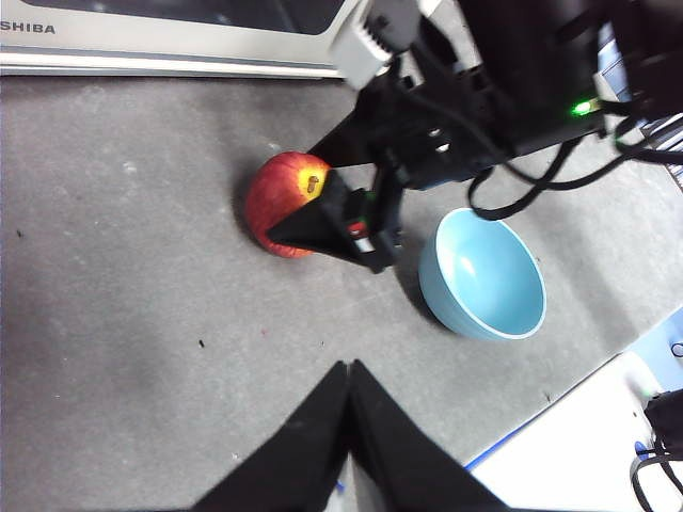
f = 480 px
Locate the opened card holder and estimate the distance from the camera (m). not in this picture
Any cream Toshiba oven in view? yep
